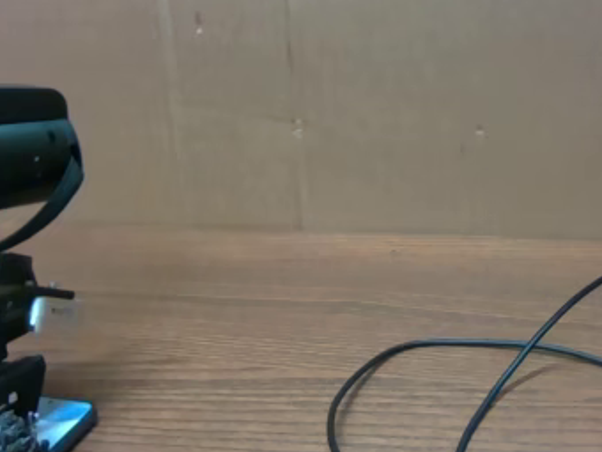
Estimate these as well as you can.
What's the camera's distance to the spot at (397, 66)? No need to be exact.
Roughly 57 centimeters.
Does the spot at (521, 447) appear deeper in the image than the spot at (599, 187)? Return a boolean.
False
Which object lies further away from the lens, the spot at (211, 397) or the spot at (117, 279)?
The spot at (117, 279).
What's the range from the camera to the spot at (137, 137)? No need to be exact.
Roughly 68 centimeters.
The spot at (558, 179) — depth? No need to be exact.
Roughly 57 centimeters.
How far is the spot at (211, 397) away from the spot at (599, 187)? No need to be exact.
Roughly 42 centimeters.
Please give distance of the spot at (558, 179) from the spot at (117, 279). No need to be exact.
Roughly 45 centimeters.
